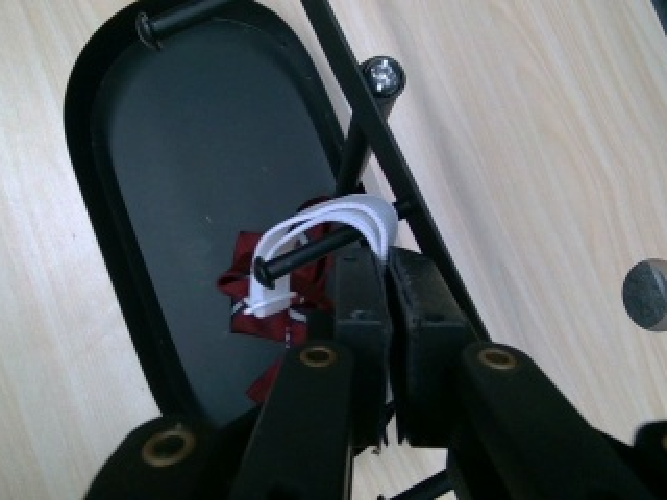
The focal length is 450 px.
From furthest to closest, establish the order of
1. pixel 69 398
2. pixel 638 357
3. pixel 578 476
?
pixel 638 357, pixel 69 398, pixel 578 476

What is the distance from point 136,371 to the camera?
0.929 ft

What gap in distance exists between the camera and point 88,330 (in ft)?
0.929

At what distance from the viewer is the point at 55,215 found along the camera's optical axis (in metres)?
0.287

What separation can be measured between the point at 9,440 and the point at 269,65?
286 millimetres

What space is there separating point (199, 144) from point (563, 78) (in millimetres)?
256

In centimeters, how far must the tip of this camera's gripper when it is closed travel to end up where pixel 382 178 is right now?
19.7

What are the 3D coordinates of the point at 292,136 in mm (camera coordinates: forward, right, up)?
(297, -27, 74)

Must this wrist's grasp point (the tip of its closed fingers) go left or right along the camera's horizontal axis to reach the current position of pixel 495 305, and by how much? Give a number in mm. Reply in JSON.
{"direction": "right", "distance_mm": 99}

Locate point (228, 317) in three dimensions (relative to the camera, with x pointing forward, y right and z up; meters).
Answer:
(0.287, -0.067, -0.043)

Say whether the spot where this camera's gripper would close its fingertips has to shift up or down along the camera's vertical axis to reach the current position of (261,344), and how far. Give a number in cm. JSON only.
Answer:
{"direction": "down", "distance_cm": 5.4}

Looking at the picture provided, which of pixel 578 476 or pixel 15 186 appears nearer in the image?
pixel 578 476

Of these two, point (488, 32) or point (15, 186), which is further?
point (488, 32)

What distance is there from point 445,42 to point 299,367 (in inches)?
11.98

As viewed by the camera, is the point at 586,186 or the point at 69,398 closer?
the point at 69,398

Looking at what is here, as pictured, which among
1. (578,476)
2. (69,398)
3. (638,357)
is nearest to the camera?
(578,476)

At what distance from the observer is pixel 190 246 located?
0.289 m

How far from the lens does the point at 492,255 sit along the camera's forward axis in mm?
304

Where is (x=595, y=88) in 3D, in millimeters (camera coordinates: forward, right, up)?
(318, 185, 114)

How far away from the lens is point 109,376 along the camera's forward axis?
0.925 feet

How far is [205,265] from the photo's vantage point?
289mm

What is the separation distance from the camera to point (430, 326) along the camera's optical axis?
7.4 centimetres

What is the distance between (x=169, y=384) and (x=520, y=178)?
26.6cm

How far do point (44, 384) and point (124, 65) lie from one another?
0.208 m

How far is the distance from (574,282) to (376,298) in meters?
0.272

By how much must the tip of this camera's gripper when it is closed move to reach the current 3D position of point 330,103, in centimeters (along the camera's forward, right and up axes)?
(16.7, -1.1, 9.7)

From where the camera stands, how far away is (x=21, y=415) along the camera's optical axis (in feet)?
0.906
